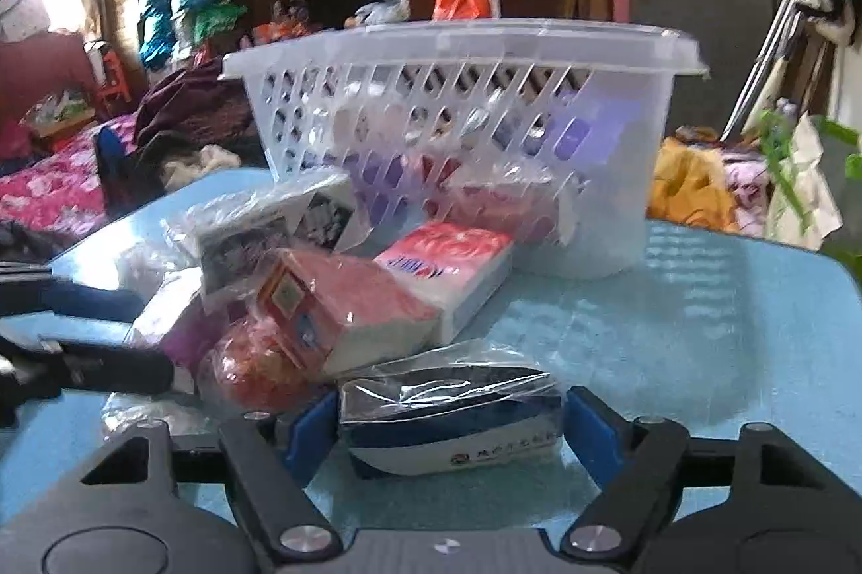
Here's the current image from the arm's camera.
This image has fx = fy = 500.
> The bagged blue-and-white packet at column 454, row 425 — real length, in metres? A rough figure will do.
0.06 metres
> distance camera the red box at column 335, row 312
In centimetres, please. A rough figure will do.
16 centimetres
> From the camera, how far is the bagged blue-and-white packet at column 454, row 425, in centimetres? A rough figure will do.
12 centimetres
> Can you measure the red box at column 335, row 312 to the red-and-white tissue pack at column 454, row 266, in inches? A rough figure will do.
3 inches
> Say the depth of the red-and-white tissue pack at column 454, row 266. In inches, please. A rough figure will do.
9 inches
